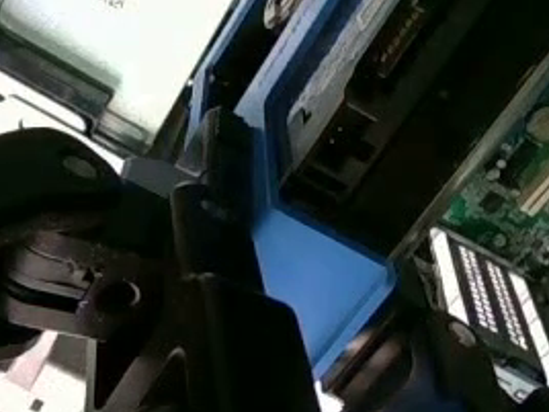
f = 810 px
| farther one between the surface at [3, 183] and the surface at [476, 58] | the surface at [476, 58] |
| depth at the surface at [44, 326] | 10.6 cm |
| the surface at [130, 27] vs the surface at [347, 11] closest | the surface at [347, 11] |
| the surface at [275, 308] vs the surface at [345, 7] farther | the surface at [345, 7] |
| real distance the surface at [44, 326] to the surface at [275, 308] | 3.2 cm |
